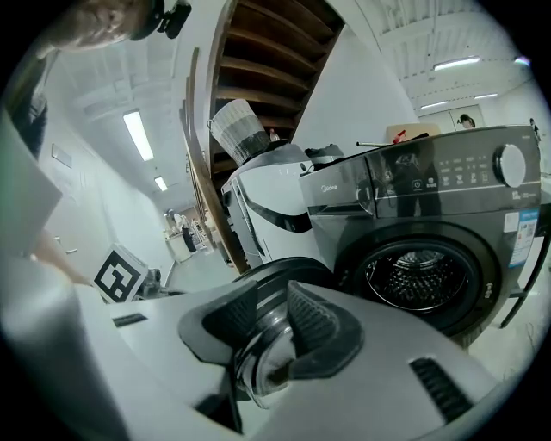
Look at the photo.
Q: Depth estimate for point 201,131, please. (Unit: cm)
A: 136.7 cm or so.
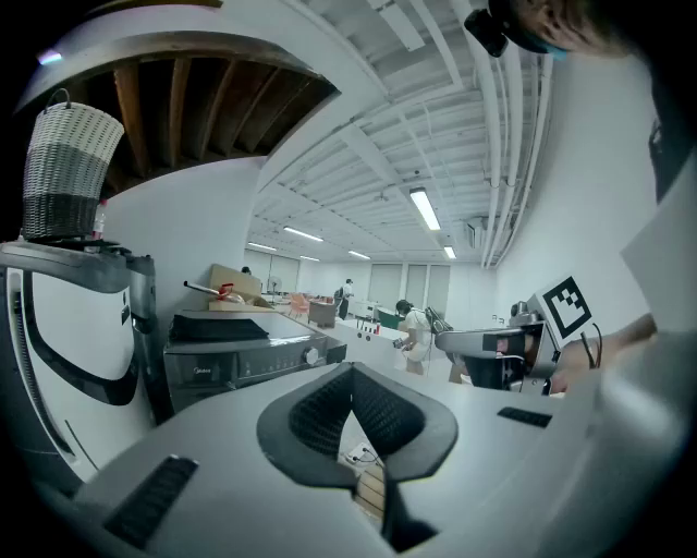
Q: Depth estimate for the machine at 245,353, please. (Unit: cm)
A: 43.5 cm or so.
